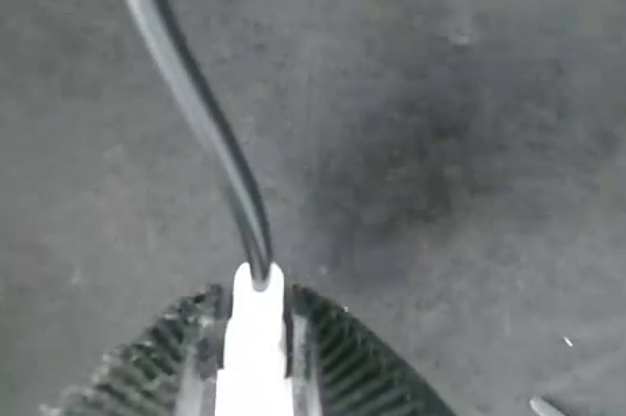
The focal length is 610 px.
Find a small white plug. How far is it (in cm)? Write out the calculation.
Pixel: (253, 381)
Edge pixels: (223, 357), (287, 357)
Size in pixels = 287 - 223 = 64 px
Physical size ~ 1.3 cm
Distance = focal length * physical size / size in pixels = 610 * 1.3 / 64 = 12.4 cm
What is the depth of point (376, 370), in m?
0.103
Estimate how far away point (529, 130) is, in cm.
12.3
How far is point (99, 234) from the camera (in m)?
0.147
